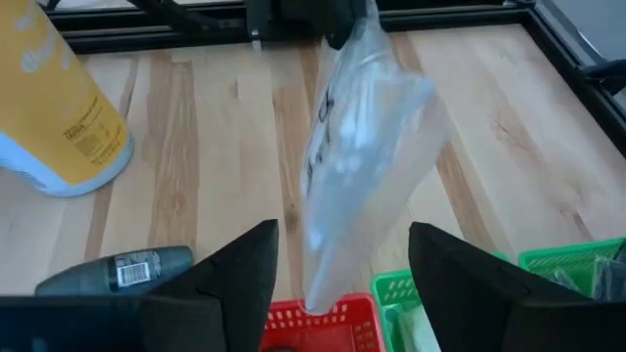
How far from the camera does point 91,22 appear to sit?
45.7cm

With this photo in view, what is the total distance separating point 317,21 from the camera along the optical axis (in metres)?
0.12

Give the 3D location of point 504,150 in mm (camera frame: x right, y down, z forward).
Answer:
(224, -33, 373)

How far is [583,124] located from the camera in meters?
0.40

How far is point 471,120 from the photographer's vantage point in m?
0.40

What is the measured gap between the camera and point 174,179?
1.127 feet

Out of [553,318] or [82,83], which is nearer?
[553,318]

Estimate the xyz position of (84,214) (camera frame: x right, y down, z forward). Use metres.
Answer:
(-0.233, 0.038, 0.319)

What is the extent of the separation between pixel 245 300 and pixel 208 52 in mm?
452

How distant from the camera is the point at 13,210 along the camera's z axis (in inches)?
12.58

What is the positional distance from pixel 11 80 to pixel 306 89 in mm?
285

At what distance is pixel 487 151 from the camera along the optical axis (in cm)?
37.2

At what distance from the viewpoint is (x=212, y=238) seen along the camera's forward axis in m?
0.31

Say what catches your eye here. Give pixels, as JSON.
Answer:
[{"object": "packet", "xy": [367, 147]}]

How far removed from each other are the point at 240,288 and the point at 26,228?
0.36 m

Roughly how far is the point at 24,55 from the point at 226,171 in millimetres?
185

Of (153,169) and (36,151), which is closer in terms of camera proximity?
(36,151)

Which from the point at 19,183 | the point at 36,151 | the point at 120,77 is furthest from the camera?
the point at 120,77
